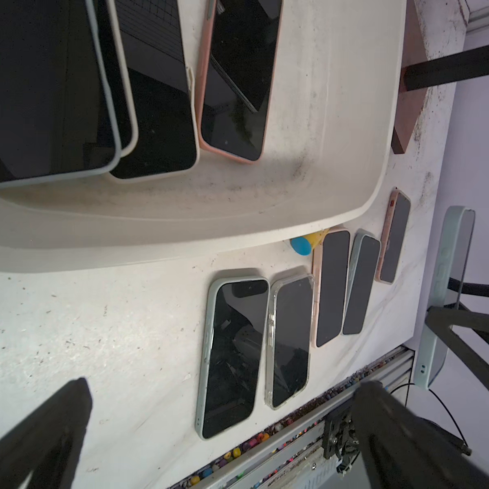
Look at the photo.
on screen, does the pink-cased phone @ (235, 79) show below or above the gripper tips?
Above.

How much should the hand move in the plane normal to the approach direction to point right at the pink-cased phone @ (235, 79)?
Right: 0.9 centimetres / up: 9.7 centimetres.

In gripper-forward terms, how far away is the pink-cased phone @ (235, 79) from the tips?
20.3 centimetres.

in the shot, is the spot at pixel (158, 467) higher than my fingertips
No.

